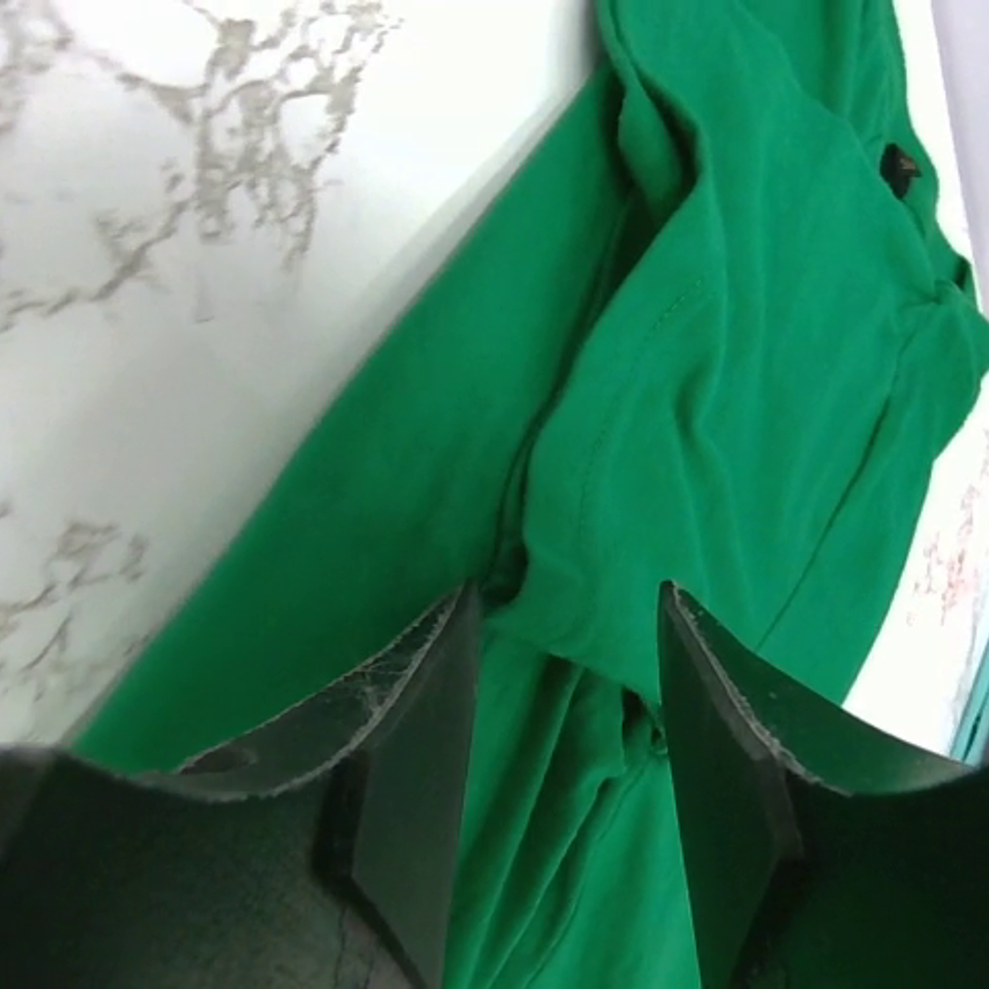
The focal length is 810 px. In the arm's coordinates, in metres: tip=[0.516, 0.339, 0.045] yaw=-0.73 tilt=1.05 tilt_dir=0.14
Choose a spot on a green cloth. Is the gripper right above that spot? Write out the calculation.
Green cloth: pixel (693, 365)
Spot straight below the gripper: (528, 600)
Offset right in the picture ≈ 0.046 m
Offset up in the picture ≈ 0.045 m
Picture right, in the arm's axes = (cos(yaw), sin(yaw)) = (cos(-0.73), sin(-0.73)) = (0.745, -0.667)
Picture up, in the arm's axes = (-sin(yaw), cos(yaw)) = (0.667, 0.745)
Move = offset right × picture right + offset up × picture up = 0.046 × (0.745, -0.667) + 0.045 × (0.667, 0.745) = (0.064, 0.003) m
Goal = tip + move = (0.516, 0.339) + (0.064, 0.003) = (0.580, 0.342) m
Distance to move = √(0.064² + 0.003²) = 0.064 m
Lined up (within 0.02 m)? 0.064 ≥ 0.02, so no
